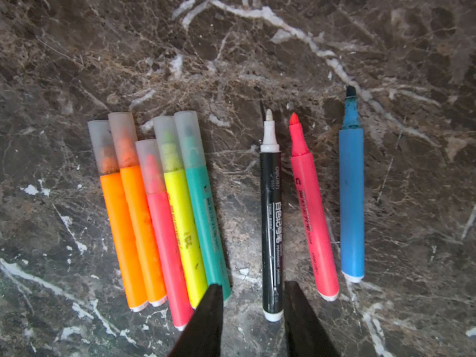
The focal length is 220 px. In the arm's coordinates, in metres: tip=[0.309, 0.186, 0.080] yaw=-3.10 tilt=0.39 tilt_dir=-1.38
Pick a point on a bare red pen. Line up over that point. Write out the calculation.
Bare red pen: pixel (305, 175)
Spot straight below the gripper: (259, 239)
Error right in the picture ≈ 0.030 m
Error up in the picture ≈ 0.043 m
Picture right, in the arm's axes = (cos(yaw), sin(yaw)) = (cos(-3.10), sin(-3.10)) = (-0.999, -0.042)
Picture up, in the arm's axes = (-sin(yaw), cos(yaw)) = (0.042, -0.999)
Move = error right × picture right + error up × picture up = 0.030 × (-0.999, -0.042) + 0.043 × (0.042, -0.999) = (-0.028, -0.044) m
Target = tip + move = (0.309, 0.186) + (-0.028, -0.044) = (0.281, 0.142) m
Length of the move = √((-0.028)² + (-0.044)²) = 0.052 m
Lined up before the move (within 0.02 m)? 0.052 ≥ 0.02, so no
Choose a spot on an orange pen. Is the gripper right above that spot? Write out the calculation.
Orange pen: pixel (120, 120)
Spot straight below the gripper: (259, 239)
Error right in the picture ≈ -0.095 m
Error up in the picture ≈ 0.077 m
Picture right, in the arm's axes = (cos(yaw), sin(yaw)) = (cos(-3.10), sin(-3.10)) = (-0.999, -0.042)
Picture up, in the arm's axes = (-sin(yaw), cos(yaw)) = (0.042, -0.999)
Move = error right × picture right + error up × picture up = -0.095 × (-0.999, -0.042) + 0.077 × (0.042, -0.999) = (0.098, -0.073) m
Target = tip + move = (0.309, 0.186) + (0.098, -0.073) = (0.407, 0.113) m
Length of the move = √(0.098² + (-0.073)²) = 0.122 m
Lined up (within 0.02 m)? 0.122 ≥ 0.02, so no
